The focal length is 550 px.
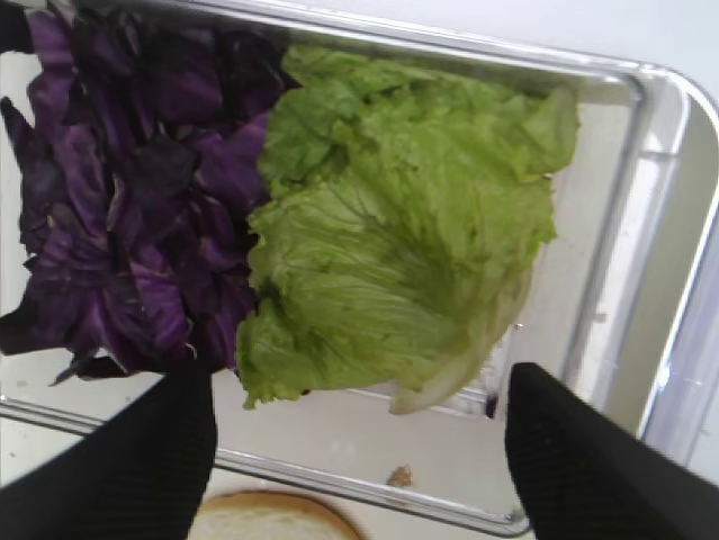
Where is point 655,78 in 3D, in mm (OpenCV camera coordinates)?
(74, -48, 138)

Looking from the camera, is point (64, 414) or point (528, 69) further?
point (64, 414)

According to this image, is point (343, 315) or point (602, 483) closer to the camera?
point (602, 483)

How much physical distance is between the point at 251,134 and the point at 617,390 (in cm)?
15.7

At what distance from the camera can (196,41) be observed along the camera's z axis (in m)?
0.159

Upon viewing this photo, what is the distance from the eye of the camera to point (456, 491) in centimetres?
22.5

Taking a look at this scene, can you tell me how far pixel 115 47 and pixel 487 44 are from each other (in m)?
0.110

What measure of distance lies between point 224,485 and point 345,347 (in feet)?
0.319

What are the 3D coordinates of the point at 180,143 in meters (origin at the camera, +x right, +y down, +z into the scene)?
(-0.058, -0.041, 0.177)

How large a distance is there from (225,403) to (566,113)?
166 millimetres

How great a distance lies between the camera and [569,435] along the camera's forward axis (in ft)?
0.291

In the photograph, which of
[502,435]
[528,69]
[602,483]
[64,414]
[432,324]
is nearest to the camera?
[602,483]

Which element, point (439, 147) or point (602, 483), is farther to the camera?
point (439, 147)

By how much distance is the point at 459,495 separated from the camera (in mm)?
225

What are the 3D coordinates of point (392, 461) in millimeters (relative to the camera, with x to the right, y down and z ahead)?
(13, 77, 225)

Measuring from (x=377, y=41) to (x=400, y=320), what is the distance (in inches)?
3.44

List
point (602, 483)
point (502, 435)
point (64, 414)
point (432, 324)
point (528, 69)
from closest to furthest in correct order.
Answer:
point (602, 483) → point (528, 69) → point (432, 324) → point (502, 435) → point (64, 414)

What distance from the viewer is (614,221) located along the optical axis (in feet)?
0.618

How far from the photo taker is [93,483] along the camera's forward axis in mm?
74

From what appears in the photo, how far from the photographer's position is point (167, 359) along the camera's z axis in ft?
0.660

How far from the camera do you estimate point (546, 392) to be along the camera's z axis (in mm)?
101

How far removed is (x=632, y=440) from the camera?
87mm

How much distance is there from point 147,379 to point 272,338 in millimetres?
74
